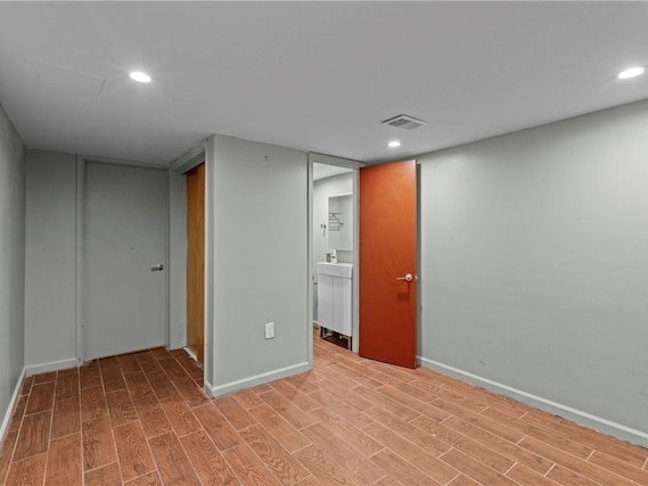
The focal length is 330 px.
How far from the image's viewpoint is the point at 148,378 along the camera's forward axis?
3173 millimetres

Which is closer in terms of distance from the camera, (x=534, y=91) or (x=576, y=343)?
(x=534, y=91)

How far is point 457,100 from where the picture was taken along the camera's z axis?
2.16 meters

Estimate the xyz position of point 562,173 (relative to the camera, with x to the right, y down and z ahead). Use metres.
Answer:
(1.79, -0.52, 2.55)

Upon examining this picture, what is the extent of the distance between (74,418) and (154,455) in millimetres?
907

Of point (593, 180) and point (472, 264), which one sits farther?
point (472, 264)

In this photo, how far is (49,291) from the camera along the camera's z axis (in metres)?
3.34

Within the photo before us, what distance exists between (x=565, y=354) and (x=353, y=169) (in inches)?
103

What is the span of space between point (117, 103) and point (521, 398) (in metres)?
3.70

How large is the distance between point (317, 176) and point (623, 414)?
13.1 feet

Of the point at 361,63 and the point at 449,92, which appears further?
the point at 449,92

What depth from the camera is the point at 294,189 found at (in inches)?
130

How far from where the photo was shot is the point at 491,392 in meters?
2.94

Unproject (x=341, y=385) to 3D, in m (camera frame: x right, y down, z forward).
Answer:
(0.15, 1.30, 3.05)

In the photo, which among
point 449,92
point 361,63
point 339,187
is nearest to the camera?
point 361,63

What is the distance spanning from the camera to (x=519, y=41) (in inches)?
59.6

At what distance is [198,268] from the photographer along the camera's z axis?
351cm

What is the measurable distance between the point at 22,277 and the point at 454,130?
4.07m

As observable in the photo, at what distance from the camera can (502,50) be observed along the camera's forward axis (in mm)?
1583

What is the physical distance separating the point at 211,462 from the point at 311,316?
1.63m

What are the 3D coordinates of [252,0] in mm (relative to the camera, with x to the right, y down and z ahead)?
(-263, -887, 1221)

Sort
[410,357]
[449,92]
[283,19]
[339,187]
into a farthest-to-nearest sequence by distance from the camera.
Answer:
1. [339,187]
2. [410,357]
3. [449,92]
4. [283,19]

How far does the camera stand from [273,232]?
3.15 metres
